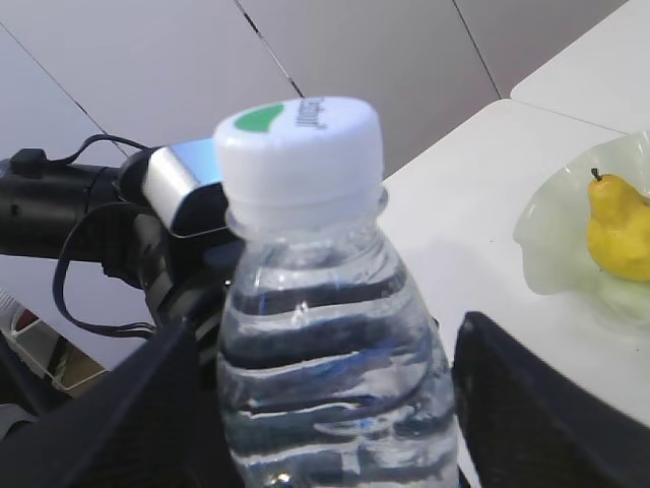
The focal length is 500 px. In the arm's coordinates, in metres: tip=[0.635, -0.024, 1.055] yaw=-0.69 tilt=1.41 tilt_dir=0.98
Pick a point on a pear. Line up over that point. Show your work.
Pear: pixel (619, 229)
Where the gripper would land: (322, 329)
Offset right in the picture ≈ 0.134 m
Offset up in the picture ≈ 0.236 m
Picture right, in the arm's axes = (cos(yaw), sin(yaw)) = (cos(-0.69), sin(-0.69)) = (0.771, -0.637)
Picture up, in the arm's axes = (-sin(yaw), cos(yaw)) = (0.637, 0.771)
Move = offset right × picture right + offset up × picture up = 0.134 × (0.771, -0.637) + 0.236 × (0.637, 0.771) = (0.254, 0.097) m
New position = tip + move = (0.635, -0.024) + (0.254, 0.097) = (0.889, 0.073) m
Length of the move = √(0.254² + 0.097²) = 0.272 m
Lined up before the move (within 0.02 m)? 0.272 ≥ 0.02, so no
